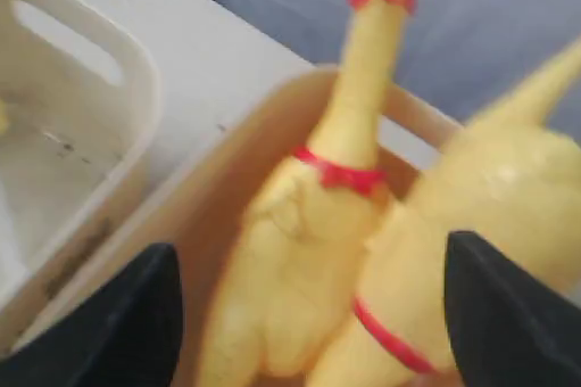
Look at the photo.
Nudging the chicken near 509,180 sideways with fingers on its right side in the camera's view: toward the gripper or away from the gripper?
Toward the gripper
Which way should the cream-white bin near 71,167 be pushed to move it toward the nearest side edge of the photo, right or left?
Left
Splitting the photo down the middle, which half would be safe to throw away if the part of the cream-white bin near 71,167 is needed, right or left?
Right
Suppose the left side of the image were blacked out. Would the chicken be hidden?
No
